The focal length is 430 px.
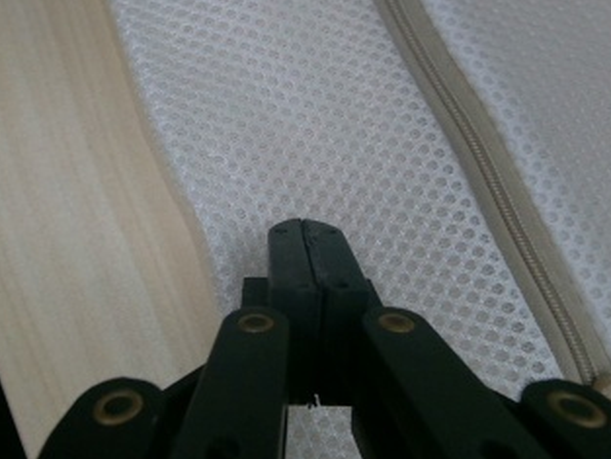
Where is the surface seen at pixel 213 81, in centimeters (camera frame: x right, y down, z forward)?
(-2.6, -4.2, 11.8)

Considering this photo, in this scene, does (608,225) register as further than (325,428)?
Yes

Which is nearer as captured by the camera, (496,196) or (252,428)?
(252,428)

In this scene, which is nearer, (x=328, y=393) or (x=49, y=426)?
(x=328, y=393)

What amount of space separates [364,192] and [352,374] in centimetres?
5.7

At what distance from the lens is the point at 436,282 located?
0.370 feet

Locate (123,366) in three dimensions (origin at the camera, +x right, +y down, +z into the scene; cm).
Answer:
(-4.7, 3.5, 10.6)

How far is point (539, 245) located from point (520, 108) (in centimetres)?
3.9

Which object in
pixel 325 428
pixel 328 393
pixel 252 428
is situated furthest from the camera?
pixel 325 428

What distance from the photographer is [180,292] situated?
0.110 meters

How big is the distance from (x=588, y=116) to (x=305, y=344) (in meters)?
0.109

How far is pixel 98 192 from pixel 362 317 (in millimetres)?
83

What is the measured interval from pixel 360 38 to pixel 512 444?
112mm

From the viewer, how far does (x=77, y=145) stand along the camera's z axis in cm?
11.5

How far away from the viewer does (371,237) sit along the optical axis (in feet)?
0.376

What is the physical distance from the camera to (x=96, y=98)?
0.117 metres

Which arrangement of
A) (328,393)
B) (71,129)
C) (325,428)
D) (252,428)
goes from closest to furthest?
(252,428) < (328,393) < (325,428) < (71,129)

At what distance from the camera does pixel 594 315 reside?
0.373 ft

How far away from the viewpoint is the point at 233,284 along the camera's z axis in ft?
0.344

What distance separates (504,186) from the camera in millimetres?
118

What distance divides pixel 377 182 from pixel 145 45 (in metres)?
0.078

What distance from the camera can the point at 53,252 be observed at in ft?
0.357

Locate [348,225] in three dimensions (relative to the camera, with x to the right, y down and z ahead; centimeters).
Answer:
(1.1, -0.1, 11.3)
